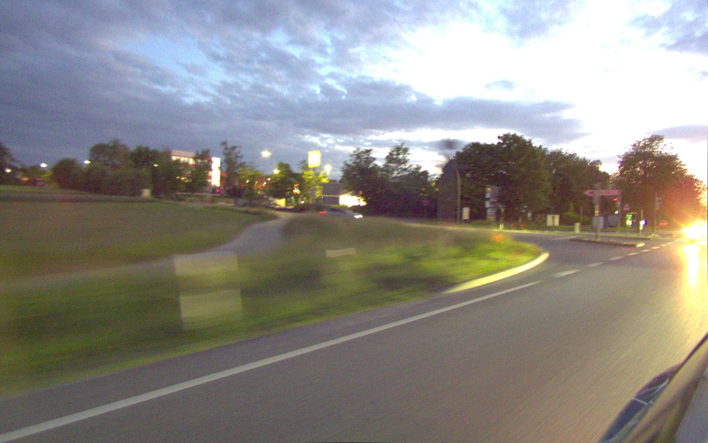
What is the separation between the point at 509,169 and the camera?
5130 centimetres

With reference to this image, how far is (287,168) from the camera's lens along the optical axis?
188 feet

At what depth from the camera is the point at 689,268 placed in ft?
35.8

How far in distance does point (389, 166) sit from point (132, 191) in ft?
153

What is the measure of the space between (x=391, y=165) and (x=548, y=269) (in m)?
56.9

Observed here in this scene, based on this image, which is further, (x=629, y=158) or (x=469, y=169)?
(x=629, y=158)

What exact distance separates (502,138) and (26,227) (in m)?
55.4

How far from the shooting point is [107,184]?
72699 mm

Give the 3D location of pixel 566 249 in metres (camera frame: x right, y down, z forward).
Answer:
(10.47, 1.48, 17.68)

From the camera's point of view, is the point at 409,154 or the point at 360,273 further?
the point at 409,154

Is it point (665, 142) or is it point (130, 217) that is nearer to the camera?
point (130, 217)

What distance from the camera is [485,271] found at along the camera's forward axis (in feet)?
29.2

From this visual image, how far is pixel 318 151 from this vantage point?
59266 millimetres

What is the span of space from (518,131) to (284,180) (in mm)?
36431

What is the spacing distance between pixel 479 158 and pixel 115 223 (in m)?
43.5

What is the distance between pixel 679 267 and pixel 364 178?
1970 inches

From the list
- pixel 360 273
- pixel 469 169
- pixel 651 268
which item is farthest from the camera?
pixel 469 169

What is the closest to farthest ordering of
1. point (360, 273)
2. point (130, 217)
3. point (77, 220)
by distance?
1. point (360, 273)
2. point (77, 220)
3. point (130, 217)

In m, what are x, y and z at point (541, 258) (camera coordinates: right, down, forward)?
(6.50, 1.33, 12.41)

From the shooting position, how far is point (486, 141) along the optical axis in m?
51.7

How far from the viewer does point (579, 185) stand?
7580cm

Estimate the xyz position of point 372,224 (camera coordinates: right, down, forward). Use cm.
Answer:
(154, 46, 2428)

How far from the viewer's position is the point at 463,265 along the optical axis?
9.51m
